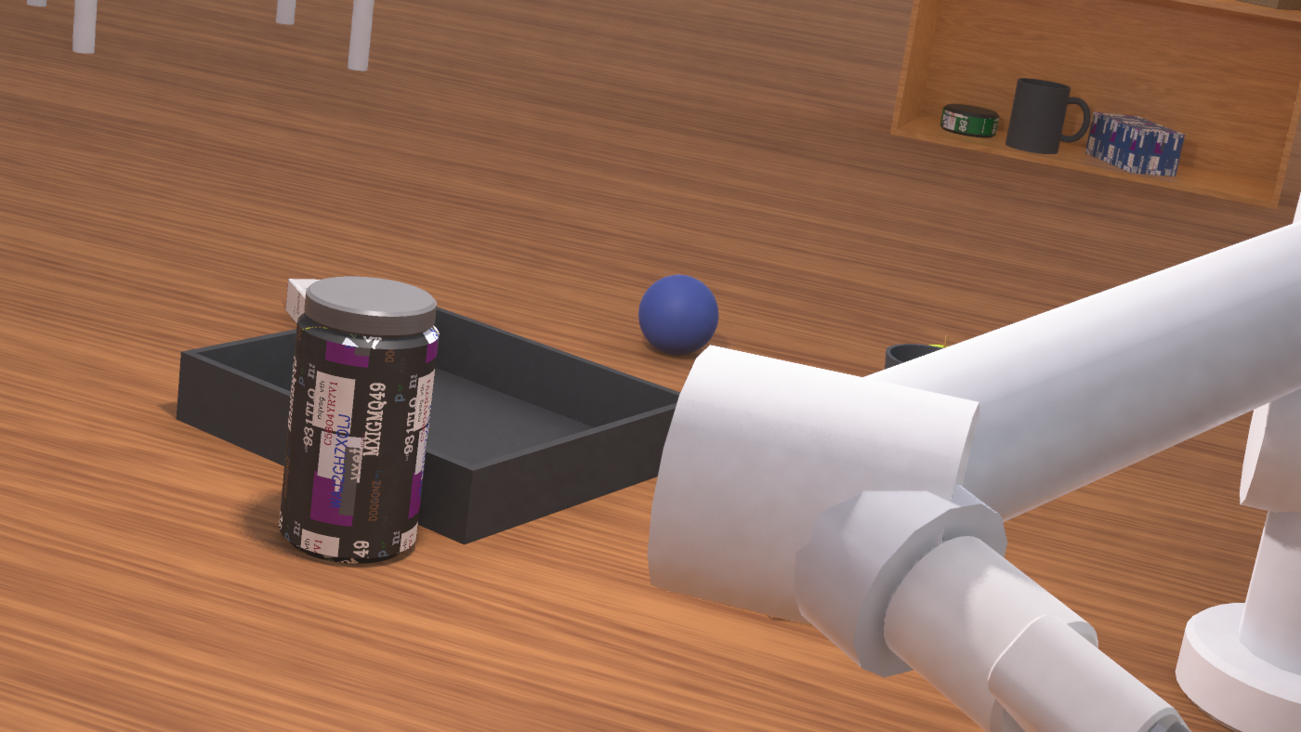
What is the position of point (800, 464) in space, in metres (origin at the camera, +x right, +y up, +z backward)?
(0.058, -0.039, -0.758)

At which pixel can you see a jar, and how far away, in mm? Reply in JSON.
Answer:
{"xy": [359, 419], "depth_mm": 1091}

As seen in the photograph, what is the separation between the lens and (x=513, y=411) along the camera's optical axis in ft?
4.64

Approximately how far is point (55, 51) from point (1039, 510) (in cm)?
167.0

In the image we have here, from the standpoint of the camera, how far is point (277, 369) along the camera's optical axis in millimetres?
1365

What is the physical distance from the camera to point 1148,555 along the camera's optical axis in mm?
1320

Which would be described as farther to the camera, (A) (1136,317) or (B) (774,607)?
(A) (1136,317)

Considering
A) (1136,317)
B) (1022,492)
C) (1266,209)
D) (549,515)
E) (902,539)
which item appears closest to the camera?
(902,539)

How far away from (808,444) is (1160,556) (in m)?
0.64

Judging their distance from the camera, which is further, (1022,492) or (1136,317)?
(1136,317)

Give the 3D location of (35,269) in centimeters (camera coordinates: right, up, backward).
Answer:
(-50.5, 7.9, -159.7)

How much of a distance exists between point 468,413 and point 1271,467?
0.58m

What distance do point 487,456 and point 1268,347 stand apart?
0.56m

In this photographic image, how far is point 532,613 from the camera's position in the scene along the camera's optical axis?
3.584 ft

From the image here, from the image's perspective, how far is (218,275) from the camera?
1656 mm

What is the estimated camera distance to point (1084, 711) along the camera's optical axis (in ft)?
2.16

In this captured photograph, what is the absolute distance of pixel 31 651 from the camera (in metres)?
0.97

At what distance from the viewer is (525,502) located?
3.977ft
